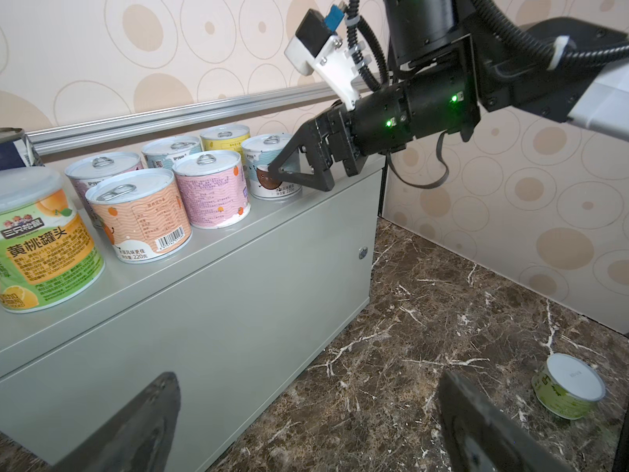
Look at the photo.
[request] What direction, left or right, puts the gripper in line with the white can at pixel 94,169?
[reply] The white can at pixel 94,169? left.
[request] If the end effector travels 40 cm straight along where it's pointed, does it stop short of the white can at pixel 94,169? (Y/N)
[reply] N.
